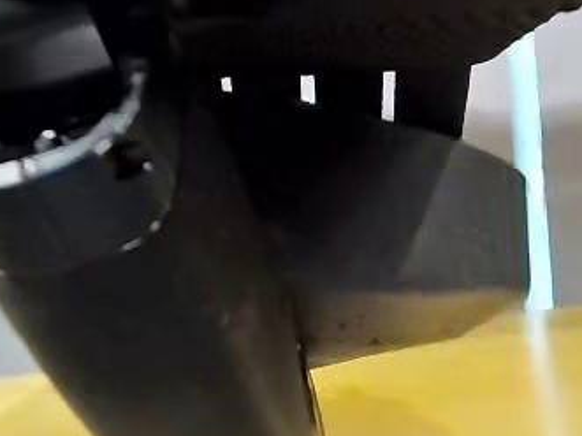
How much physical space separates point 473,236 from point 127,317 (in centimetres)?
6.2

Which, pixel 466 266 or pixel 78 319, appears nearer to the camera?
pixel 78 319

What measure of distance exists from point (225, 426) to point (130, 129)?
4.0 centimetres

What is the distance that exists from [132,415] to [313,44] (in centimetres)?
5.1

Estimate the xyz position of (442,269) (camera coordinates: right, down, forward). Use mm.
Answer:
(26, 9, 88)

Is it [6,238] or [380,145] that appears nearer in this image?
[6,238]

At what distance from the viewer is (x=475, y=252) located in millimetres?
94

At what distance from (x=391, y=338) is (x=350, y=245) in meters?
0.020

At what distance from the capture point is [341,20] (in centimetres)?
5.7

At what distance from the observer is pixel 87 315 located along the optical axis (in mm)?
61

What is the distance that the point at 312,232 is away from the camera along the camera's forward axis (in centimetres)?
7.6

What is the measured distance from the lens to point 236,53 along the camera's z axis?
66mm

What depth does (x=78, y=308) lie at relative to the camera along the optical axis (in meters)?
0.061

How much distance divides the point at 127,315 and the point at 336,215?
0.033 meters

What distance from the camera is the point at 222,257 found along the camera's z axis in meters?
0.064

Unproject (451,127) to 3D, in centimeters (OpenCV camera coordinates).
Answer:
(3.2, -1.8, 10.6)

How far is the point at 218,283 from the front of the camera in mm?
63

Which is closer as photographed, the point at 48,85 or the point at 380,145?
the point at 48,85

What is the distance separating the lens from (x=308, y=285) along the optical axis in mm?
75

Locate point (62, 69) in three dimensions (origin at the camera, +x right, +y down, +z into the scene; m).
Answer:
(-0.024, -0.016, 0.059)

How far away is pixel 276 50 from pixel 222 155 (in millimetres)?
14
